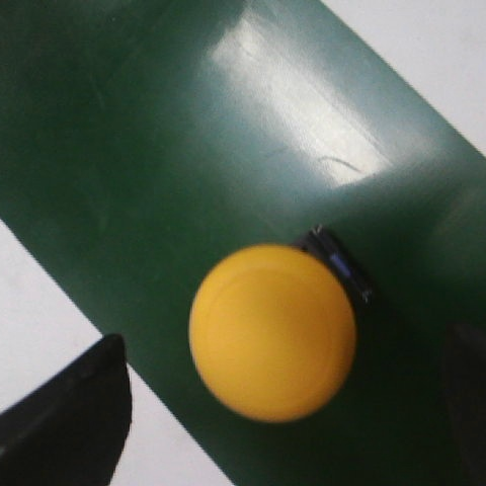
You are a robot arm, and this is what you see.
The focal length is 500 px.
How far must you still advance to be level with the yellow button?

0.6 cm.

For a straight-on approach to the yellow button, what lateral and vertical repositioning does the gripper need first?

0.5 cm left / 0.9 cm up.

